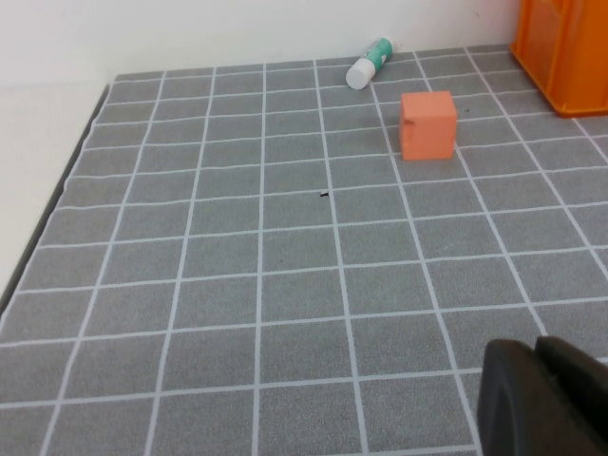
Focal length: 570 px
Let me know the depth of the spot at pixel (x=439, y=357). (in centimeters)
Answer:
Approximately 29.3 cm
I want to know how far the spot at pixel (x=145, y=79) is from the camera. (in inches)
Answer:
Approximately 23.2 in
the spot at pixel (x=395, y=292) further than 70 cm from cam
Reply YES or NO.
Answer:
NO
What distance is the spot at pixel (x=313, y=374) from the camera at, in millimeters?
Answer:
Approximately 291 mm
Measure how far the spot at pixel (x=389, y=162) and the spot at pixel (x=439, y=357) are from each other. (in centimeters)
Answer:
Approximately 18.5 cm
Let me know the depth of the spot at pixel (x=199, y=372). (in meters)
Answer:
Approximately 0.297 m
